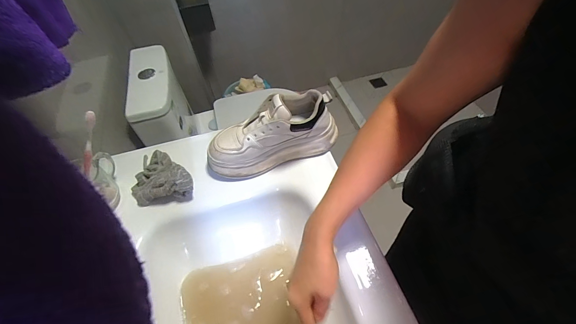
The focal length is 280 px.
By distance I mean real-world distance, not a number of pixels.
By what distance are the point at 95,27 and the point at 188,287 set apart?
0.984 m

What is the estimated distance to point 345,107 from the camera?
168.0 centimetres

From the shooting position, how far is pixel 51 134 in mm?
713

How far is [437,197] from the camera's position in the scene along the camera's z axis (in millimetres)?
414

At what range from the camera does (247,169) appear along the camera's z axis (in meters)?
0.529

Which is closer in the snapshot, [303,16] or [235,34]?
[235,34]

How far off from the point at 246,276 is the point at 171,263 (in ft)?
0.466

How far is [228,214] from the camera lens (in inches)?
21.18

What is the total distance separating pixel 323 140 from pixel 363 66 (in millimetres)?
1600

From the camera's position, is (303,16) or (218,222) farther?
(303,16)

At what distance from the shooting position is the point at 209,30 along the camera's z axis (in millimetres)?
1186

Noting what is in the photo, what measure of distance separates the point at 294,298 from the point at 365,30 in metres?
1.753

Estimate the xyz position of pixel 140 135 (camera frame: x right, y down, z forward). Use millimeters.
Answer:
(-450, -81, 851)

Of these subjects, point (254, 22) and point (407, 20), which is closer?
point (254, 22)

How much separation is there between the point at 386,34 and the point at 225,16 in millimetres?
1045

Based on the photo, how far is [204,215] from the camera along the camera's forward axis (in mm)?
526

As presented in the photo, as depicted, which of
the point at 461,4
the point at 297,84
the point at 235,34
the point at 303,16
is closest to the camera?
the point at 461,4

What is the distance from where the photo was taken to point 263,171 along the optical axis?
54.7cm

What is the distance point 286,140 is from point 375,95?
4.471 feet

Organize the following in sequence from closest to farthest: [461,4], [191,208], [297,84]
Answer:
[461,4] < [191,208] < [297,84]

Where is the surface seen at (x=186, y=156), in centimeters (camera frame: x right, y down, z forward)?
(-21.2, -1.2, 58.1)

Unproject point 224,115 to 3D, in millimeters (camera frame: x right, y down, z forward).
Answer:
(-274, -200, 1198)

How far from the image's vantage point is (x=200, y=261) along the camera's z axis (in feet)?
1.756
